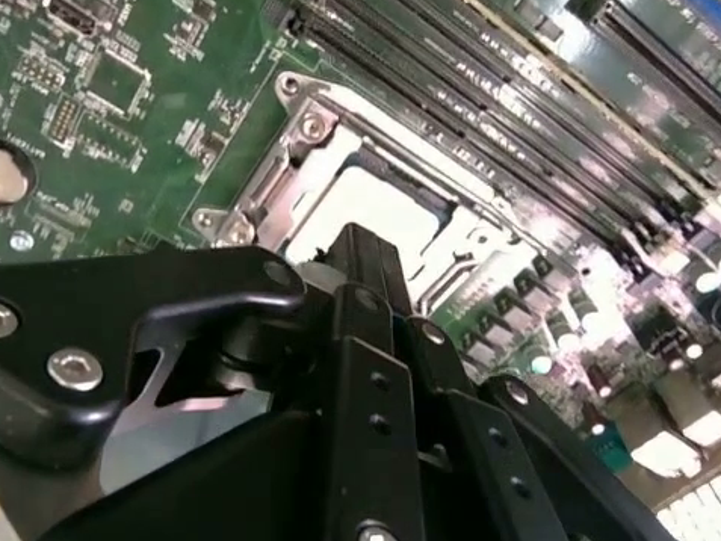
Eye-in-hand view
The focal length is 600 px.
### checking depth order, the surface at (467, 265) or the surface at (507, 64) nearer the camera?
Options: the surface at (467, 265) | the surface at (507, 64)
the surface at (507, 64)

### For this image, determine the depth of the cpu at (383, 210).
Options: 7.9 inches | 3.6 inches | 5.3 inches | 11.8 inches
7.9 inches

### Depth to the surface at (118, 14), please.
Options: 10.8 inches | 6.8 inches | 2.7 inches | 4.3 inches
6.8 inches

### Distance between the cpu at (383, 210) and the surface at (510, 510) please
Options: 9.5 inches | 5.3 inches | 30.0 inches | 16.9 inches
5.3 inches

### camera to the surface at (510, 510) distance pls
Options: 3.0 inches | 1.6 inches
3.0 inches

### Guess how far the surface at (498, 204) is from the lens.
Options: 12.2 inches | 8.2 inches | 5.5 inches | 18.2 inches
8.2 inches

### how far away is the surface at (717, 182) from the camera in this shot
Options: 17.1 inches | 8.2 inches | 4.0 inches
8.2 inches

